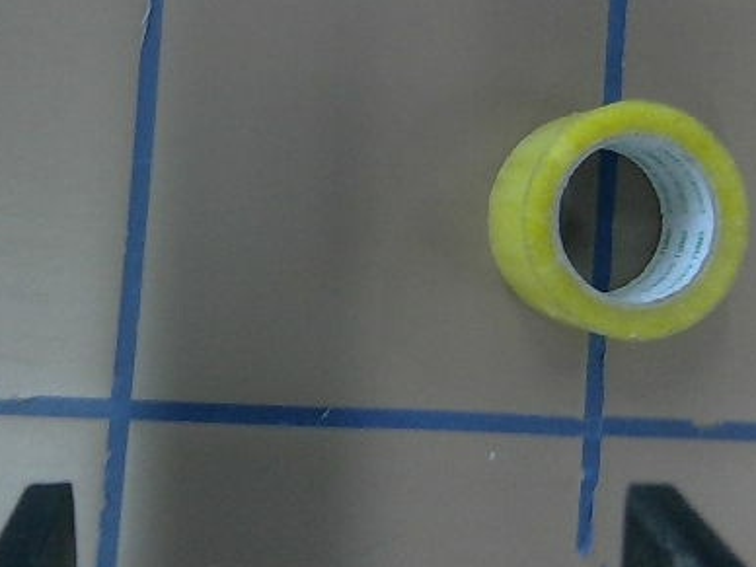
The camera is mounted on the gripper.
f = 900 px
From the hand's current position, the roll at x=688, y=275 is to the right.
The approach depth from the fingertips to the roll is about 21 cm.
